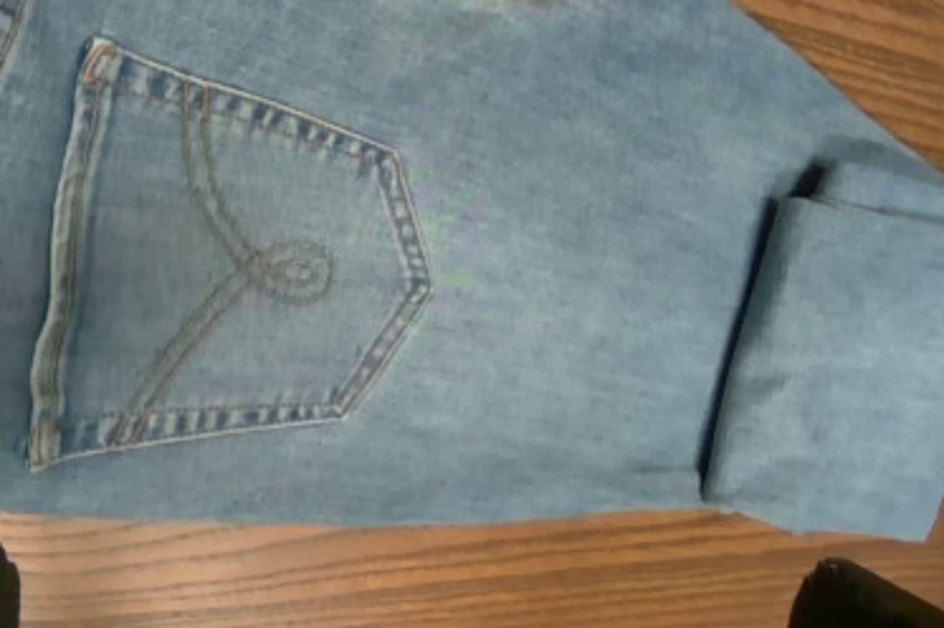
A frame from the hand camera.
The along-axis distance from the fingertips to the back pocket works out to 21 centimeters.
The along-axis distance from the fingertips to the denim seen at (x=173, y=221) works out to 21 centimeters.
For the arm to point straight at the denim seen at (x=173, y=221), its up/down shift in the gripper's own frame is 3 centimeters down.
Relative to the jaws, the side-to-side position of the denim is 9 centimeters to the left.
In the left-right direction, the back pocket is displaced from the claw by 6 centimeters to the left.
